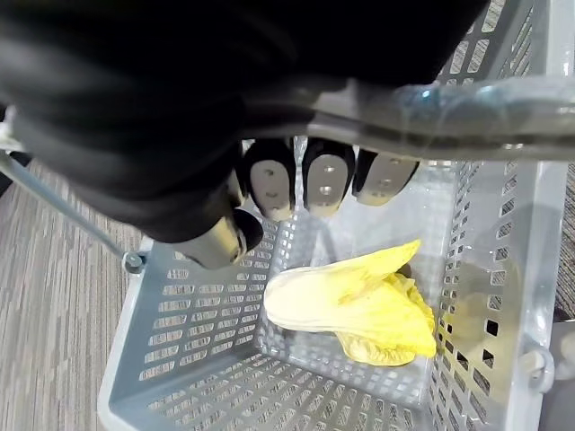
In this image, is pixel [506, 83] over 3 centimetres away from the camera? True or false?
True.
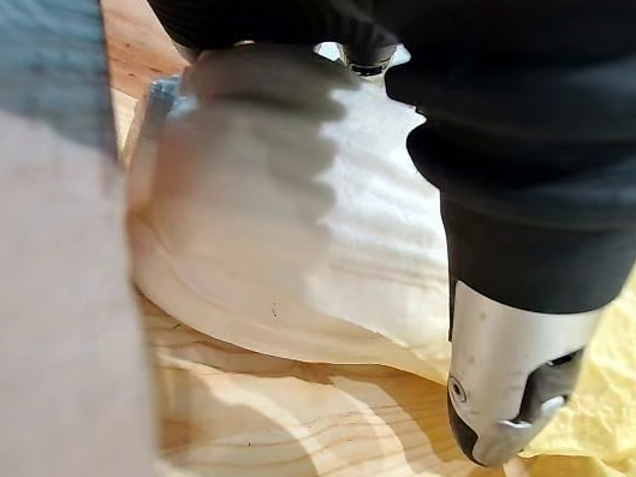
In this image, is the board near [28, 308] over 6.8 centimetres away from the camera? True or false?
True.
